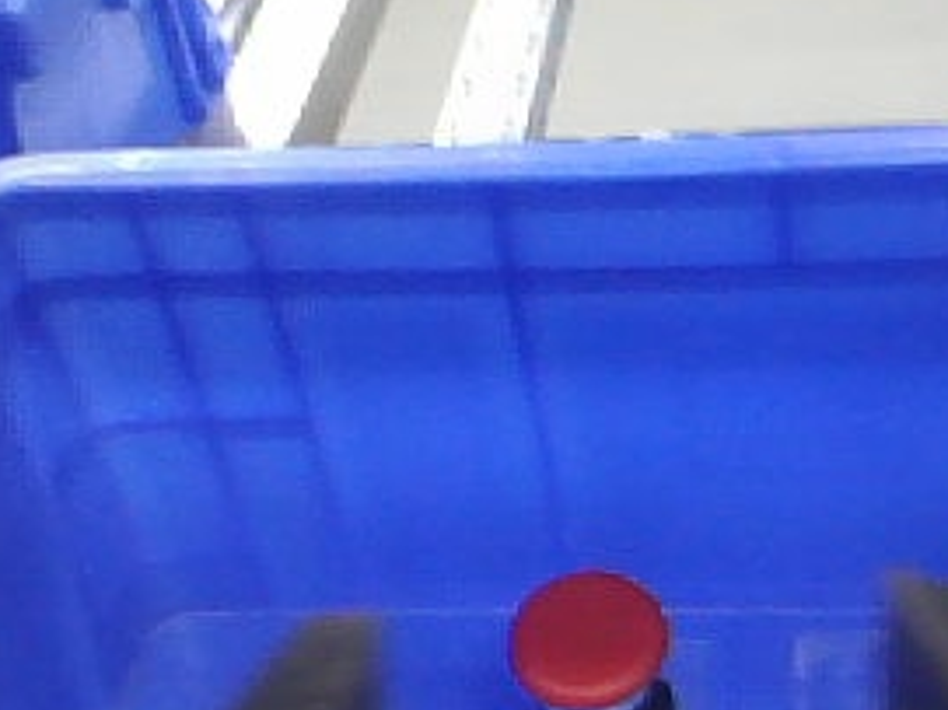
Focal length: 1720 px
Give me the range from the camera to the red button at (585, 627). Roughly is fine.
About 41 centimetres from the camera.
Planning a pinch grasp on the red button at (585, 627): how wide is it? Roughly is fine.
Approximately 4 centimetres.
